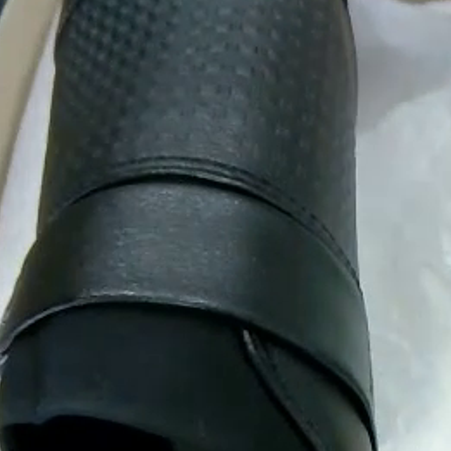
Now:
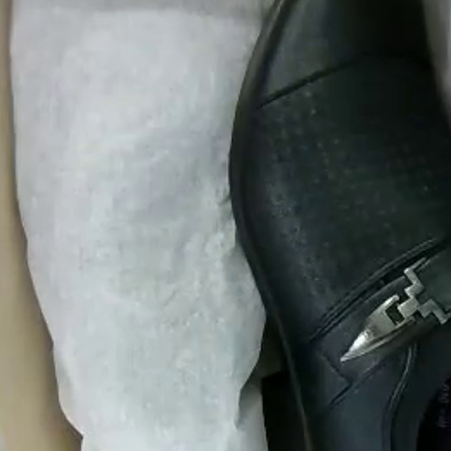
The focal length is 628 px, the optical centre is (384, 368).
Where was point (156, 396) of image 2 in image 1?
hidden
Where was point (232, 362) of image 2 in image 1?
hidden
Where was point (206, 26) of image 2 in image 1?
hidden
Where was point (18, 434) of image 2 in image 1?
out of view
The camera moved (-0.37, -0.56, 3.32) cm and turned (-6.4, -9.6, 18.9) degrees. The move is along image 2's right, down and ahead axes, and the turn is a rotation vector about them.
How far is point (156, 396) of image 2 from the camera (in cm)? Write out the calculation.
In image 1: hidden, so can't triangulate
Estimated depth: about 23.7 cm
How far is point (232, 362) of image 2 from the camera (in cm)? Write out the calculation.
In image 1: hidden, so can't triangulate
Estimated depth: about 24.3 cm
